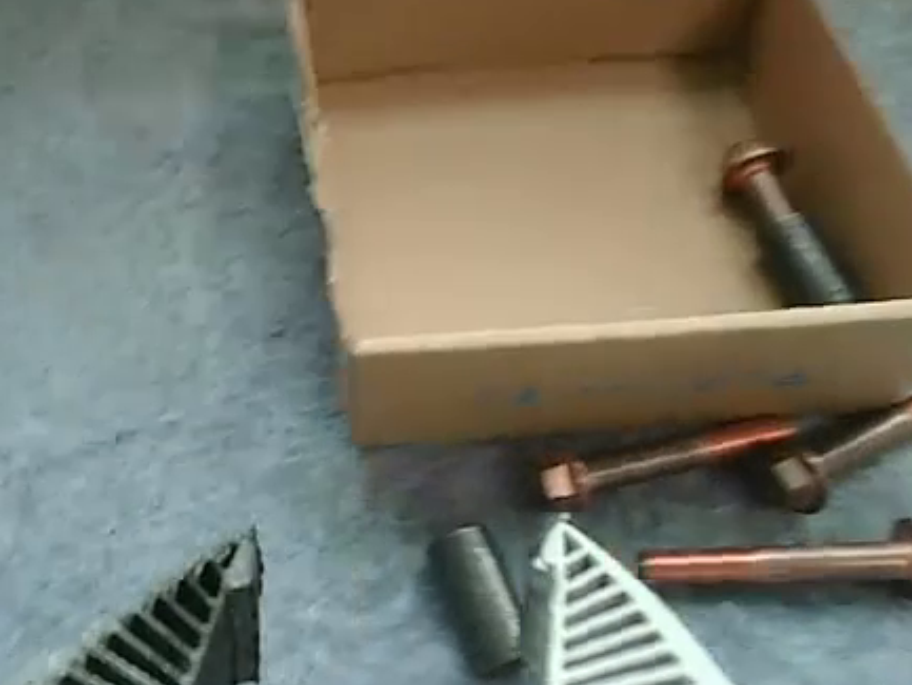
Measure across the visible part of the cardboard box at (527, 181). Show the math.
True span ≈ 15.8 cm
Opposite edges: (315, 198), (899, 153)
Apparent span = √((899 − 315)² + (198 − 153)²) = 586 px
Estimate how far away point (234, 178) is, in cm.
32.3
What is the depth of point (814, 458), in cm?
24.6
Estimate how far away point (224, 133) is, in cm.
33.3
